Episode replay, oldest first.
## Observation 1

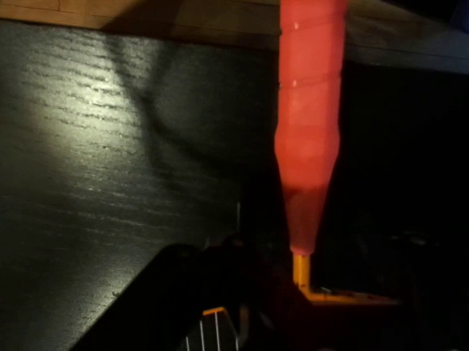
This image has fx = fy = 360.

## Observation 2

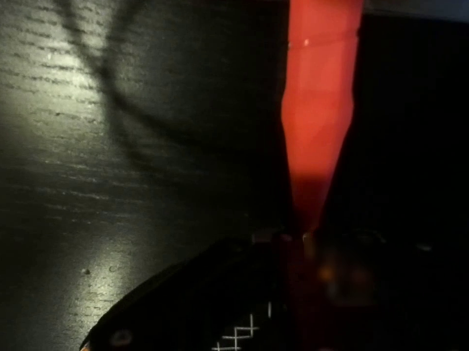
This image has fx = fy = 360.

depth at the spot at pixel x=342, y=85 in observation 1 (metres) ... 0.16
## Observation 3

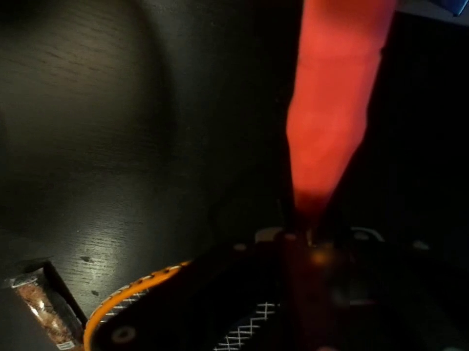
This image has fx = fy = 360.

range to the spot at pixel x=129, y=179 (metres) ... 0.38
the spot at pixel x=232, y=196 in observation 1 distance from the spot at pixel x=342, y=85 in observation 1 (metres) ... 0.07
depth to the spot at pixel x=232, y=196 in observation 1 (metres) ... 0.18
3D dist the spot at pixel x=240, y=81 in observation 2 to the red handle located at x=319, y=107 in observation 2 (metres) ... 0.04
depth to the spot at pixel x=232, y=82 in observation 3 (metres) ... 0.33
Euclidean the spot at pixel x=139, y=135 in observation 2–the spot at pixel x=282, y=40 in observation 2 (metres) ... 0.07
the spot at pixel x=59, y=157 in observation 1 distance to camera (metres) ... 0.18
